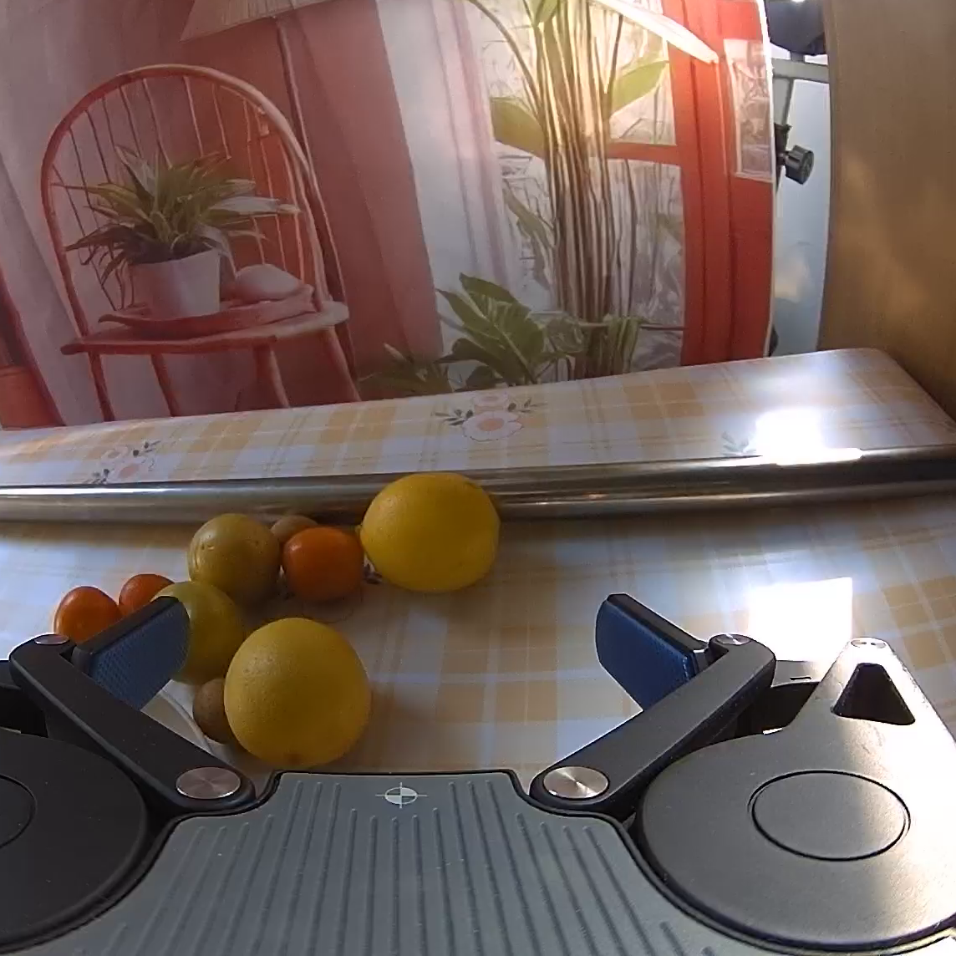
Question: How wide is the lemon at x=429, y=527 where the fingers would close on it in cm? Reply in plain English.
Answer: It's about 6.2 centimetres across.

Question: the depth at the green fruit at x=234, y=550 in cm? Reply in plain English.
Answer: The green fruit at x=234, y=550 sits about 28.5 centimetres away.

Question: how far between the green fruit at x=234, y=550 and the lemon at x=429, y=527
Use cm. Reply in plain English.
Answer: The distance is about 9.3 centimetres.

Question: How far is the lemon at x=429, y=527 from where the picture was taken in cm? Reply in plain English.
Answer: Depth: 26.5 centimetres.

